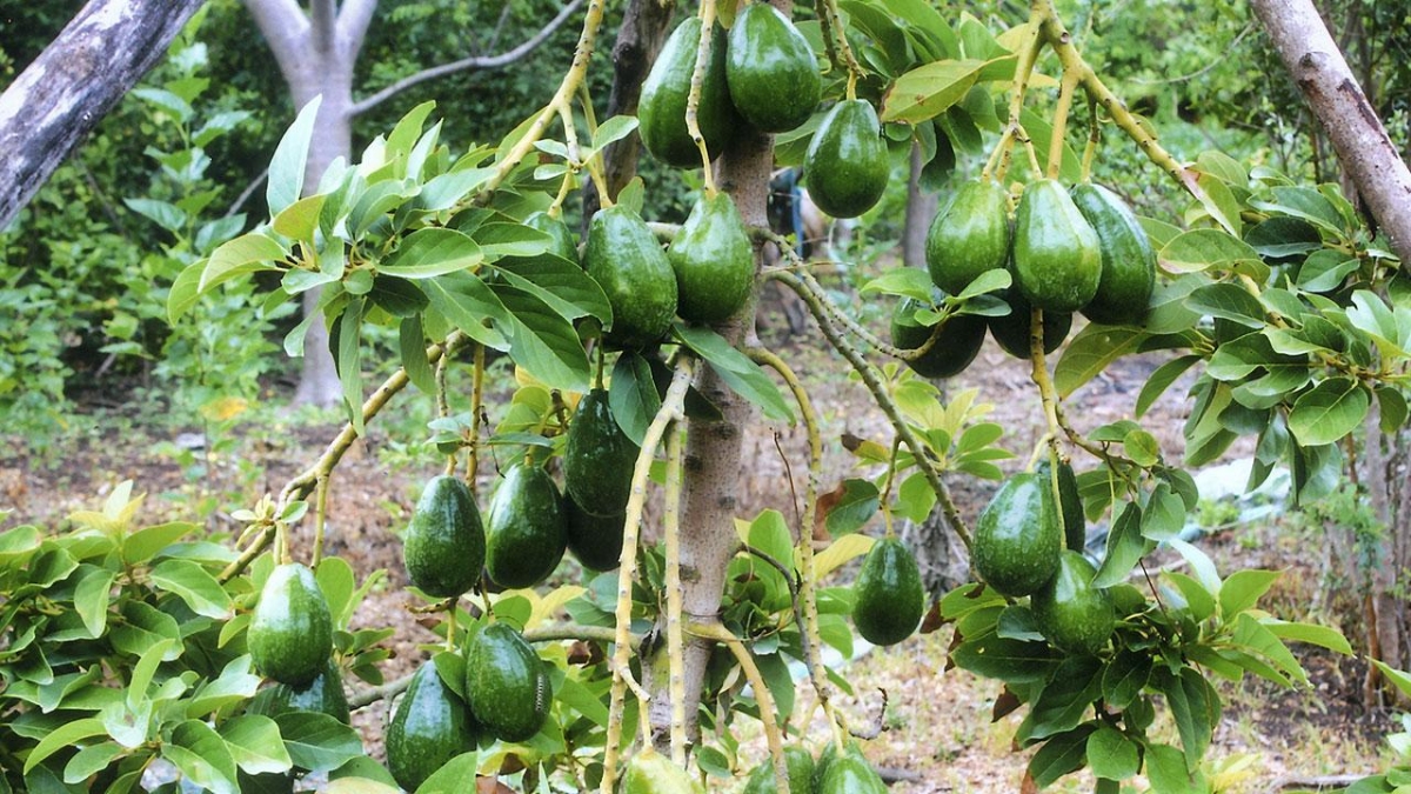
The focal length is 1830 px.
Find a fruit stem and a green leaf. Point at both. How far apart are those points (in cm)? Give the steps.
Fruit stem: pixel (804, 532), depth ≈ 139.0 cm
Green leaf: pixel (736, 371), depth ≈ 128.9 cm
Offset in the image plane ≈ 13.2 cm
Depth offset = 139.0 - 128.9 = 10.1 cm
Distance = √(offset in the image plane² + depth offset²) = √(13.2² + 10.1²) = 16.6 cm
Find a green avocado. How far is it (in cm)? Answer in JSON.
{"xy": [677, 93], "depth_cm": 138.5}
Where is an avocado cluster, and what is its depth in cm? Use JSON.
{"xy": [1038, 265], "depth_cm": 131.6}
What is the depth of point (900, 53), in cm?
154.5
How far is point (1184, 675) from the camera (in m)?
1.53
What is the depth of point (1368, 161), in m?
1.42
